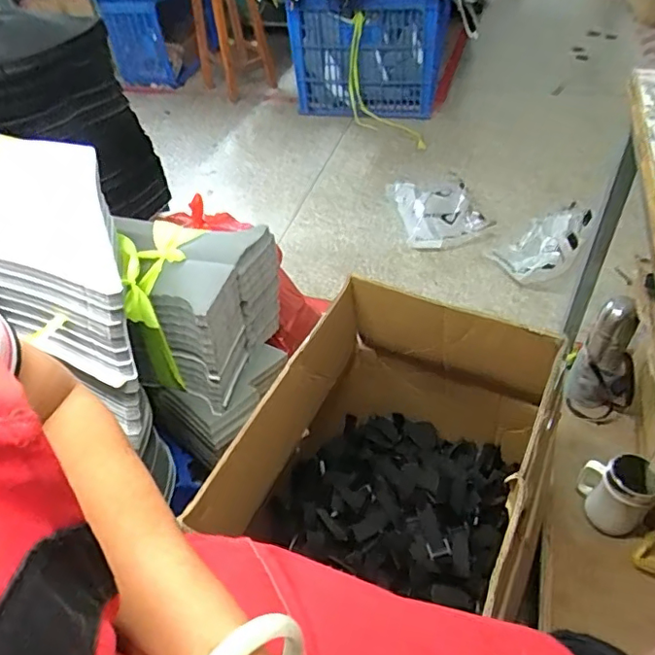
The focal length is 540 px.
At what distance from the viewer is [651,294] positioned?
2.852ft

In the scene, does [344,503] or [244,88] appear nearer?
[344,503]

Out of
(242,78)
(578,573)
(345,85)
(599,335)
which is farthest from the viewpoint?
(242,78)

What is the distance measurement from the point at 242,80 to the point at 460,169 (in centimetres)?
112.5

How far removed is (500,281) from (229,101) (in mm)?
1615

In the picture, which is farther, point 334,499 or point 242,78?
point 242,78

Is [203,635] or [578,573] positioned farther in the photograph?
[578,573]

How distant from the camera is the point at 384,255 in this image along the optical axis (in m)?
1.673

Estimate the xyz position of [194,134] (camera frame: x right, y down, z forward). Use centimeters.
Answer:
(-56.6, -82.3, 230.7)

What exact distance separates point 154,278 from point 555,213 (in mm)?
1305

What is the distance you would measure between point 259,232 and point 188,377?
10.81 inches

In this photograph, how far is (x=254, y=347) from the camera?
97.2 cm

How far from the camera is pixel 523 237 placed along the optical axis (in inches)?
65.00

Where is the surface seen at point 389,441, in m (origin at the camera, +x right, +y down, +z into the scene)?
(0.121, 0.224, 1.060)

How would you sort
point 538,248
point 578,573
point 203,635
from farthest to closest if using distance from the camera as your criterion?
point 538,248 → point 578,573 → point 203,635

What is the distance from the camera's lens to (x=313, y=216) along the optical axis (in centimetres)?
187.9

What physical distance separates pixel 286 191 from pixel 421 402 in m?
1.228

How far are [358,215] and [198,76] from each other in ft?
4.299

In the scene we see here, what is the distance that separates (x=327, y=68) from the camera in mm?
2183

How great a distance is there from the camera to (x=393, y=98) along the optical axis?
231.0 centimetres

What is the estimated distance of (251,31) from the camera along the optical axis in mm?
2578

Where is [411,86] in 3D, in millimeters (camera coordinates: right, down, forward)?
(352, -1011, 2263)

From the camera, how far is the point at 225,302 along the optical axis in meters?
0.825
